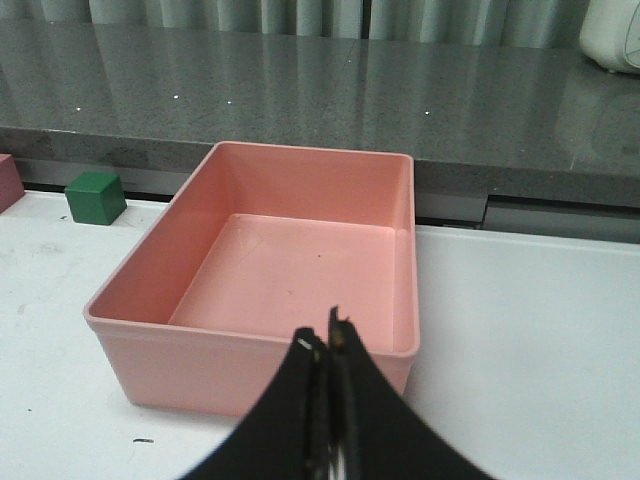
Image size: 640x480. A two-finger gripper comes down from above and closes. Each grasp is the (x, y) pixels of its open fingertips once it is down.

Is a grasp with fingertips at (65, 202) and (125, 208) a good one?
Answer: Yes

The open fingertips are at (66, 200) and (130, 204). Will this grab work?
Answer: Yes

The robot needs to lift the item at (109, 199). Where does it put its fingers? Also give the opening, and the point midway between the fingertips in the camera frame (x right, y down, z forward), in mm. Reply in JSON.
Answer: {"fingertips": [[65, 201], [128, 206]], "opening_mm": 85, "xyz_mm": [-283, -31, 636]}

